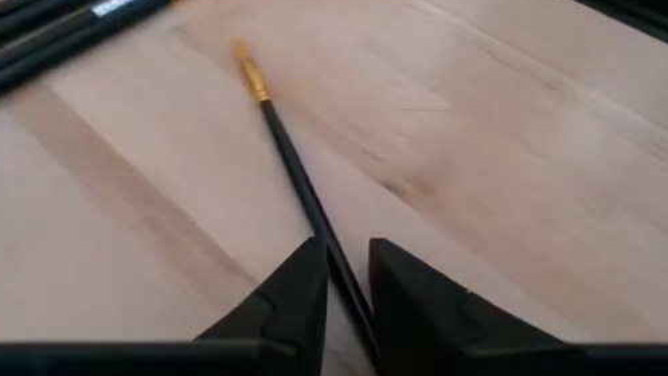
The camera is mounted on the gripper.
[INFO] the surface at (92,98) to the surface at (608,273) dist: 16.2cm
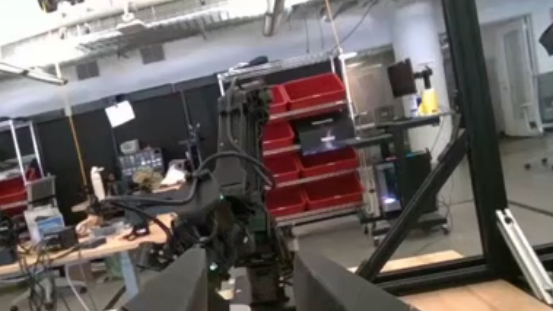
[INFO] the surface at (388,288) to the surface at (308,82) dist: 404.7cm
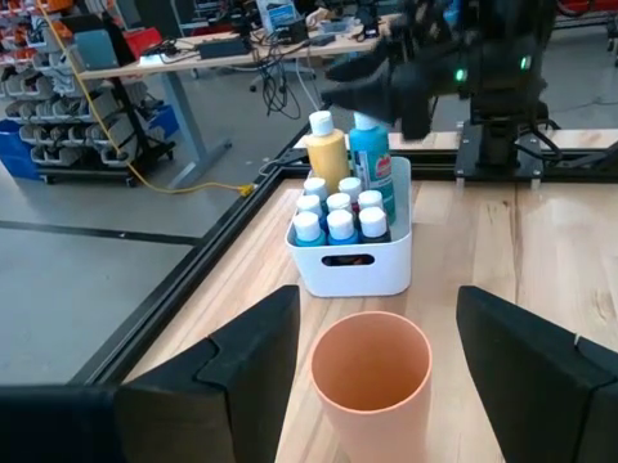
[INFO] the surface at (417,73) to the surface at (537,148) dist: 37.1cm
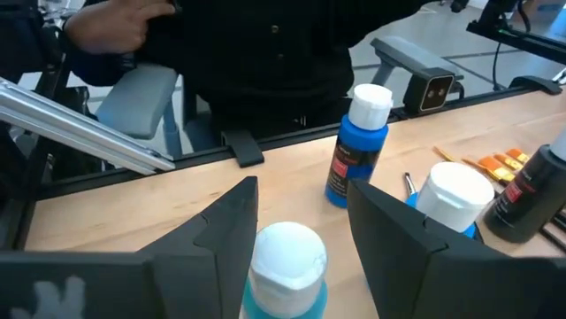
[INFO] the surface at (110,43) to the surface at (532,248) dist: 52.9cm
